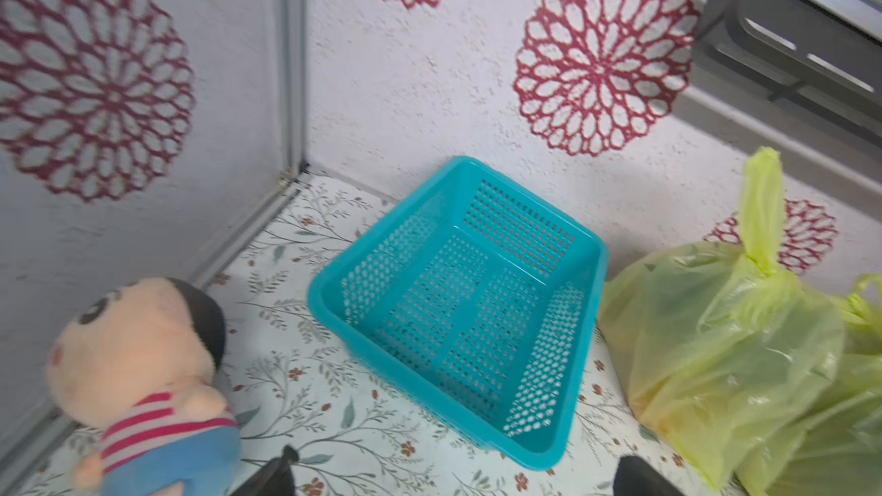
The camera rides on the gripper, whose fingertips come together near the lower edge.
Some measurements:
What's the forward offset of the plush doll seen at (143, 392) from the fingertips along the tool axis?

0.113 m

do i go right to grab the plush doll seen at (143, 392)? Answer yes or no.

No

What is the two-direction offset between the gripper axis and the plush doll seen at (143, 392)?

Left by 0.218 m and down by 0.079 m

